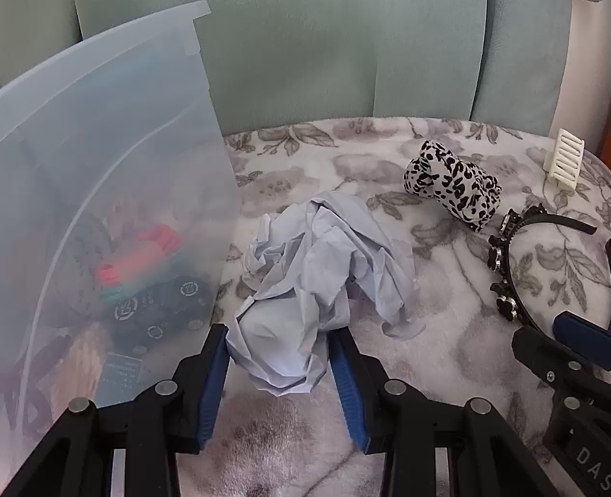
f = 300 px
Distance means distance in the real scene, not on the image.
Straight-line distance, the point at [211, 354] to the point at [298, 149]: 23.5 centimetres.
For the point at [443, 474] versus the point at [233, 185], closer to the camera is the point at [443, 474].
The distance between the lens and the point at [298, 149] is 28.3 centimetres.
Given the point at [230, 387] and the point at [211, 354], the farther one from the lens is the point at [230, 387].
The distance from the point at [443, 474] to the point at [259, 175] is 26.2 centimetres.
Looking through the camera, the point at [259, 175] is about 26.7 centimetres away.
